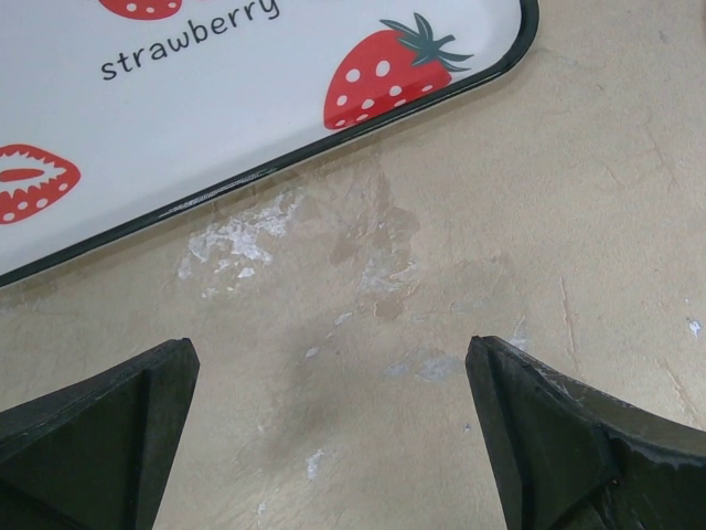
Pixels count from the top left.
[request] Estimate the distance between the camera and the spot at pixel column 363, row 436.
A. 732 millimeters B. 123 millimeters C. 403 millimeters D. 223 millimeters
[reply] D. 223 millimeters
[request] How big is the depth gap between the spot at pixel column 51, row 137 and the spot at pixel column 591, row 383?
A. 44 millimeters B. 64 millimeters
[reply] A. 44 millimeters
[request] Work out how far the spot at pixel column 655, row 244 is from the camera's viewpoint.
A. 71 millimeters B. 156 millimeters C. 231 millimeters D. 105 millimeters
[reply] C. 231 millimeters
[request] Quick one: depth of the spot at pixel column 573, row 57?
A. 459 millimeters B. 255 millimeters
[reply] B. 255 millimeters
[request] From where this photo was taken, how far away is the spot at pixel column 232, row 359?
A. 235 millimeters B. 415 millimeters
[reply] A. 235 millimeters
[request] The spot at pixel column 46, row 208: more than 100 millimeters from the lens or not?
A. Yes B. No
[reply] A. Yes
